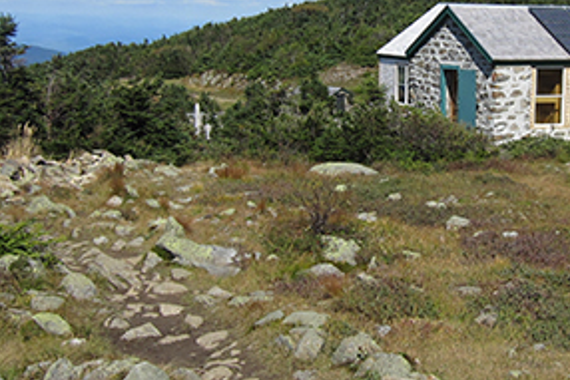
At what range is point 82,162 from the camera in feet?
54.8

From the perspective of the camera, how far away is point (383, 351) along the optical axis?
21.0 feet

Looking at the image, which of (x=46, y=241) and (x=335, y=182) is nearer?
(x=46, y=241)

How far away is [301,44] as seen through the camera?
43770mm

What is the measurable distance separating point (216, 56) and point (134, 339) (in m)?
41.9

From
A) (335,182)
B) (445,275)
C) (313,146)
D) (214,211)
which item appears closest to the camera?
(445,275)

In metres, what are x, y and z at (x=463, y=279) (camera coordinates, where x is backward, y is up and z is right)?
(-8.24, -1.03, 2.05)

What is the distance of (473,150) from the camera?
17716 mm

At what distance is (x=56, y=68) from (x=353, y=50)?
67.8 feet

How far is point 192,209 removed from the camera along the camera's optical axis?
12.1 m

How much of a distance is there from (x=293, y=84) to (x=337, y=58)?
4.28m

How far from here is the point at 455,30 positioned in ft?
64.8

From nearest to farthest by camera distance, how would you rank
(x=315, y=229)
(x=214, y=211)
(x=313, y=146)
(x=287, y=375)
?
(x=287, y=375), (x=315, y=229), (x=214, y=211), (x=313, y=146)

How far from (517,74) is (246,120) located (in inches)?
304

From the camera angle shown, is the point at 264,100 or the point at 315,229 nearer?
the point at 315,229

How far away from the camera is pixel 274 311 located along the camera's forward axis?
751 cm

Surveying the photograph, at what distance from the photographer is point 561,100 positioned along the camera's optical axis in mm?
19354

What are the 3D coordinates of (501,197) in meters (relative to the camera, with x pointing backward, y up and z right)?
(-12.81, -0.15, 3.92)

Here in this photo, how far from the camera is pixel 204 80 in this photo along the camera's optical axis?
4537 centimetres

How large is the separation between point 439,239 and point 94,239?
4.87 meters

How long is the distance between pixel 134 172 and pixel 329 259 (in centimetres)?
789

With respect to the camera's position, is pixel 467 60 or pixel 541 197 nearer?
pixel 541 197

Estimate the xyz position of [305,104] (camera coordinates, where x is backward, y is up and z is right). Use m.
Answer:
(-21.31, 2.56, 0.64)
